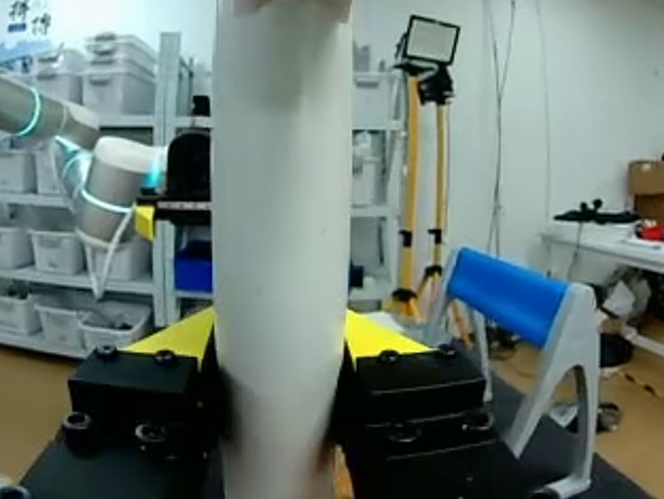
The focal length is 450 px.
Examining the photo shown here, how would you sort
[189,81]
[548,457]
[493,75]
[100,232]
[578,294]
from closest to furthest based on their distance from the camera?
[578,294] → [548,457] → [100,232] → [189,81] → [493,75]

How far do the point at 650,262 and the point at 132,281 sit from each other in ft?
8.159

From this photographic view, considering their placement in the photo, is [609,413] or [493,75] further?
[493,75]

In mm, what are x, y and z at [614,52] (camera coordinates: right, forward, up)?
(2364, 2863, 1421)

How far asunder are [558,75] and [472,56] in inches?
30.01

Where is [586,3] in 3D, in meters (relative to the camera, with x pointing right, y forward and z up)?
(2.121, 2.761, 1.793)

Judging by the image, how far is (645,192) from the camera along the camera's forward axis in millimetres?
2780

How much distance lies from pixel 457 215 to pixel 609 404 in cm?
154.5

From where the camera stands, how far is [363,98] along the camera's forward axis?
2.086m

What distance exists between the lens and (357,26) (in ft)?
8.304

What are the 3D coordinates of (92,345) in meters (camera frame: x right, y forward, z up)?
(-1.157, 1.977, -0.531)

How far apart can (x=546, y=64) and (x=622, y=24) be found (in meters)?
1.045

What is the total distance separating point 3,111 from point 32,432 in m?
1.528

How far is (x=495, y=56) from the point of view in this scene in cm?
269.5

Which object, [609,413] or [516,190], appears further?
[516,190]

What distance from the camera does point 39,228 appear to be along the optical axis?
7.870 feet

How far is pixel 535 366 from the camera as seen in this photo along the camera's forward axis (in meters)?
2.457

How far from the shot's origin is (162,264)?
2.073 meters

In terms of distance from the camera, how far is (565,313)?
0.379m

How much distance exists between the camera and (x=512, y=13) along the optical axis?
2668 millimetres

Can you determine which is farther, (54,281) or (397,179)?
(397,179)

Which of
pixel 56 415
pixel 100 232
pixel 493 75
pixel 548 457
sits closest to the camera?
pixel 548 457

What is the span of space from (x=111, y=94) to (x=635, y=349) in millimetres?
3470
